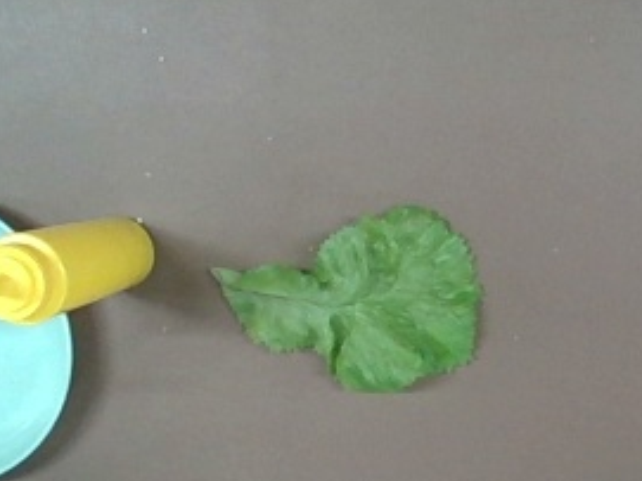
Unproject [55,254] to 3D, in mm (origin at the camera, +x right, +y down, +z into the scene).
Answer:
(-133, 8, 485)

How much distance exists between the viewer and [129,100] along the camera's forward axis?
607 millimetres

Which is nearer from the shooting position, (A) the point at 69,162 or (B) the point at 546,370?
(B) the point at 546,370

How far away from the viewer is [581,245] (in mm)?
563

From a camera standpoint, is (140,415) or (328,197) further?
(140,415)

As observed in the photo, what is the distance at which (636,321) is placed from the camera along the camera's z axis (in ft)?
1.839

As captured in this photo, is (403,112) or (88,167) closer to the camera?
(403,112)

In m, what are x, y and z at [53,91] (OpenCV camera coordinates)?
(-0.167, -0.093, 0.616)

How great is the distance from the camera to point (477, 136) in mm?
569

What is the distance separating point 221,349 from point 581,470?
0.250 metres

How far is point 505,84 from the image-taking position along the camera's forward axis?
562 millimetres

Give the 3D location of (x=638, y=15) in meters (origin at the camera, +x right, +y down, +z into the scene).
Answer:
(0.191, -0.136, 0.543)

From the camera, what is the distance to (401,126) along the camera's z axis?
577mm

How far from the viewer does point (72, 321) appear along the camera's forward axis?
24.84 inches

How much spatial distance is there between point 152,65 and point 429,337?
24.4 centimetres

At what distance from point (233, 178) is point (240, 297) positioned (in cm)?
7.6

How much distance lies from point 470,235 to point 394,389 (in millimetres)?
112

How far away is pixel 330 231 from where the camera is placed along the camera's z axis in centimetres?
59.2

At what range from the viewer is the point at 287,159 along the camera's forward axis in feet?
1.943

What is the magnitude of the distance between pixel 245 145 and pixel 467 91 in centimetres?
14.4

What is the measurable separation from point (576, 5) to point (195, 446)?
376 millimetres
